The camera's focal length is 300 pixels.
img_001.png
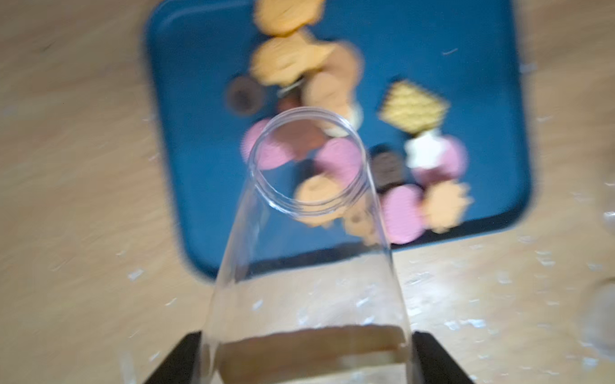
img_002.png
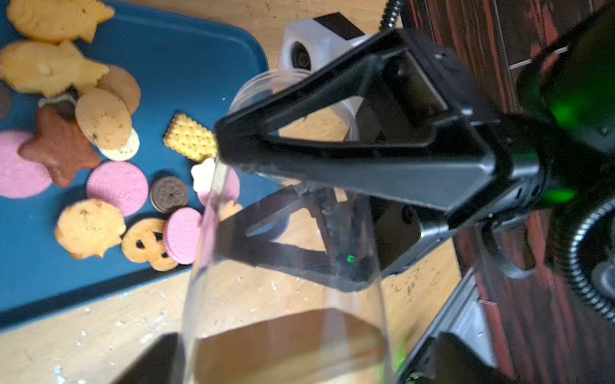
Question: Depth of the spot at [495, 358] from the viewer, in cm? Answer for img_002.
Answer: Close to 72.0 cm.

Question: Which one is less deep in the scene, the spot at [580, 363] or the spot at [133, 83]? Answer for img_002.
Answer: The spot at [133, 83], it seems.

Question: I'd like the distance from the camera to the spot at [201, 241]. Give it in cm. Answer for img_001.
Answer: About 25.7 cm from the camera.

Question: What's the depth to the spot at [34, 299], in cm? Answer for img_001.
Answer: Approximately 25.3 cm.

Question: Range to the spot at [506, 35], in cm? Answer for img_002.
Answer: That's 51.3 cm.

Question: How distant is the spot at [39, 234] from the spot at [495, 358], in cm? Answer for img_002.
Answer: ~86.7 cm

